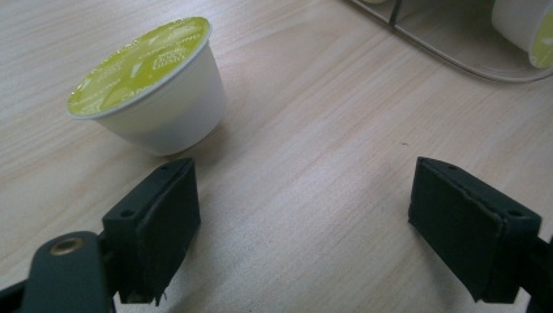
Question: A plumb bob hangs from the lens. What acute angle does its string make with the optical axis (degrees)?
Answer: 28

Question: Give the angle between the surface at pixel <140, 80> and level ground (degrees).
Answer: 21

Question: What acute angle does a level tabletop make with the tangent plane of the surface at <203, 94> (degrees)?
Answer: 82

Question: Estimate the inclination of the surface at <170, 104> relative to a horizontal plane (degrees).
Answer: 82

